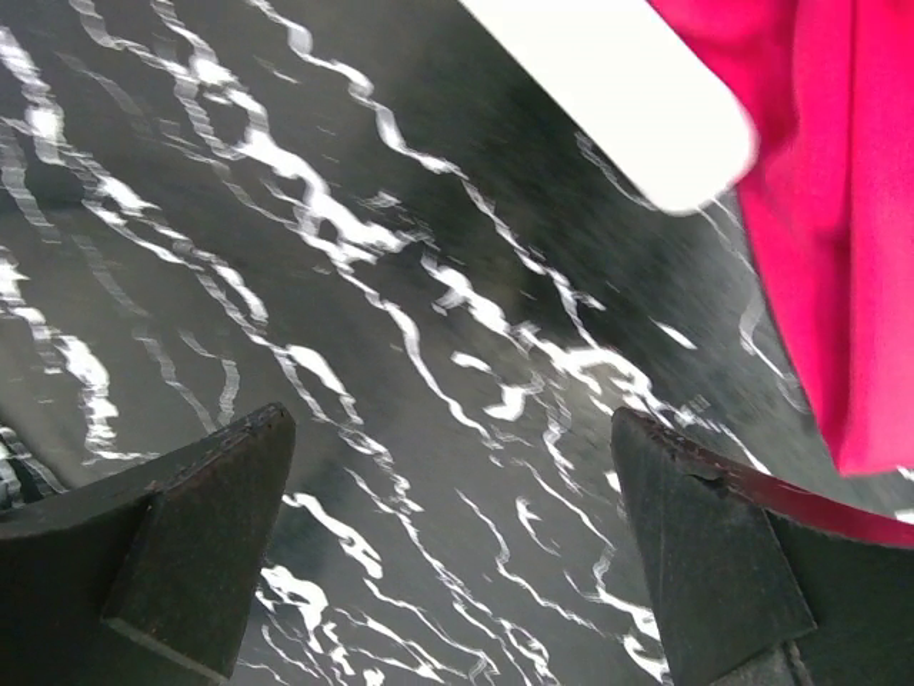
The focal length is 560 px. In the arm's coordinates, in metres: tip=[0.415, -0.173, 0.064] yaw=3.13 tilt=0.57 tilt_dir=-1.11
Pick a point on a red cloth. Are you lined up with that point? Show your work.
Red cloth: at (820, 70)
Where the gripper would land: (494, 353)
Offset right in the image ≈ 0.081 m
Offset up in the image ≈ 0.088 m
Image right, in the arm's axes = (cos(yaw), sin(yaw)) = (cos(3.13), sin(3.13)) = (-1.000, 0.012)
Image up, in the arm's axes = (-sin(yaw), cos(yaw)) = (-0.012, -1.000)
Move = offset right × image right + offset up × image up = 0.081 × (-1.000, 0.012) + 0.088 × (-0.012, -1.000) = (-0.082, -0.087) m
Target = tip + move = (0.415, -0.173) + (-0.082, -0.087) = (0.333, -0.260) m
Length of the move = √((-0.082)² + (-0.087)²) = 0.120 m
Lined up (within 0.02 m)? 0.120 ≥ 0.02, so no
